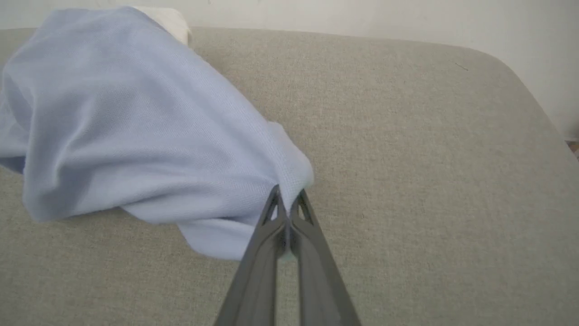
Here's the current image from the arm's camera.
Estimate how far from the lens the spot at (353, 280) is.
It's about 16.2 cm away.
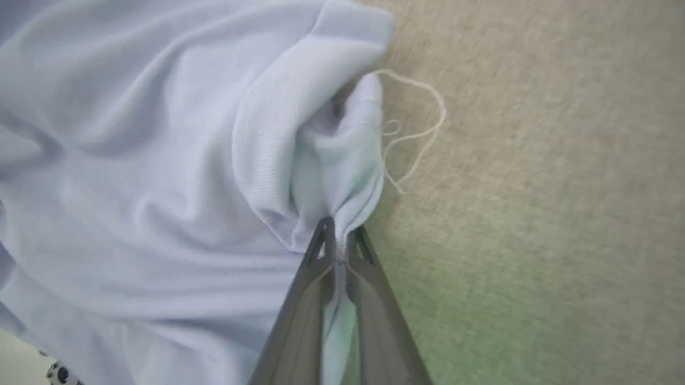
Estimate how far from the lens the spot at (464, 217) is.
It's about 10.7 cm away.
